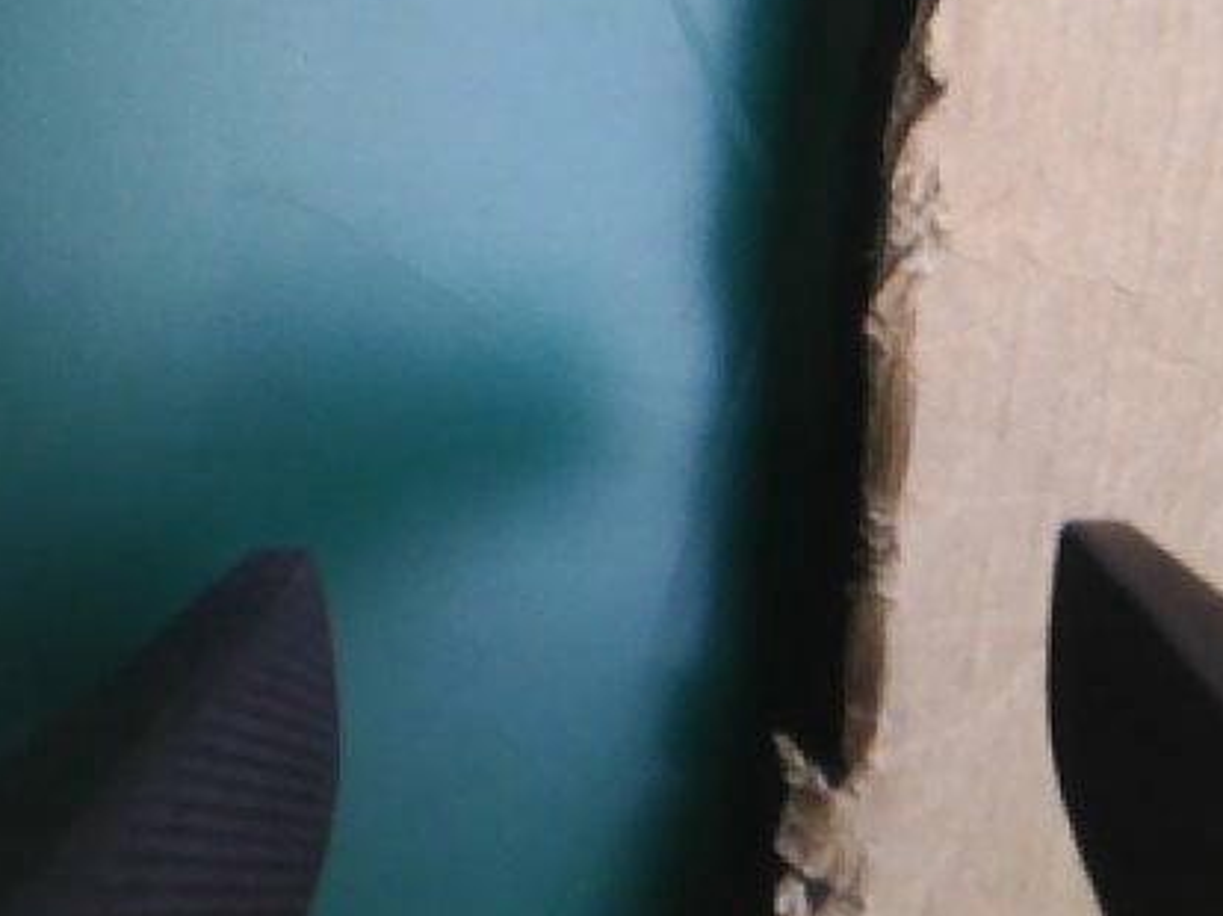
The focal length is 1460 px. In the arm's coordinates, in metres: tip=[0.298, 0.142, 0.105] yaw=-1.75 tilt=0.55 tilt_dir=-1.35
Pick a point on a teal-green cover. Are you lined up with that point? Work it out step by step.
Teal-green cover: pixel (181, 63)
Where the gripper would land: (526, 525)
Gap right in the picture ≈ -0.030 m
Gap up in the picture ≈ 0.048 m
Picture right, in the arm's axes = (cos(yaw), sin(yaw)) = (cos(-1.75), sin(-1.75)) = (-0.178, -0.984)
Picture up, in the arm's axes = (-sin(yaw), cos(yaw)) = (0.984, -0.178)
Move = gap right * picture right + gap up * picture up = -0.030 * (-0.178, -0.984) + 0.048 * (0.984, -0.178) = (0.053, 0.021) m
Goal = tip + move = (0.298, 0.142) + (0.053, 0.021) = (0.351, 0.163) m
Distance to move = sqrt(0.053^2 + 0.021^2) = 0.057 m
Lined up (within 0.02 m)? 0.057 >= 0.02, so no
